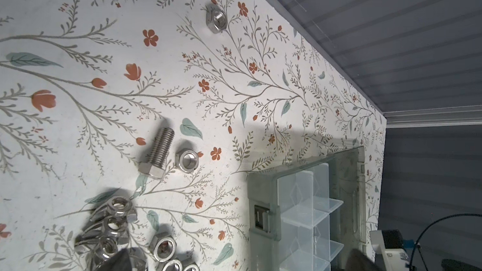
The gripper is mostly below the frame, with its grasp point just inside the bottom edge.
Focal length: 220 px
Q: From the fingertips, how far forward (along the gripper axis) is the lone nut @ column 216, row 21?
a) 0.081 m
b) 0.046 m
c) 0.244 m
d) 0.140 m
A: c
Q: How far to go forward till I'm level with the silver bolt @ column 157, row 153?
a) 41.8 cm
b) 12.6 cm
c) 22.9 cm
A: b
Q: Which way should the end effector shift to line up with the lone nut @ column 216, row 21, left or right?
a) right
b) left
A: b
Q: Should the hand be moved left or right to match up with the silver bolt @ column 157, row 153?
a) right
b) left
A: b
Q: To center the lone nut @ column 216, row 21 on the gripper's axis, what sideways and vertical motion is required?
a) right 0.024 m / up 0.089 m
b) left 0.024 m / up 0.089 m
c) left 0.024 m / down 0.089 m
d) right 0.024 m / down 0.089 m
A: b
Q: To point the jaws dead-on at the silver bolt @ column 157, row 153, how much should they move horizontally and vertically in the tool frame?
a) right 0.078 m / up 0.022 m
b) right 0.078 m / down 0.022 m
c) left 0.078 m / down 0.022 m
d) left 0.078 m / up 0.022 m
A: c
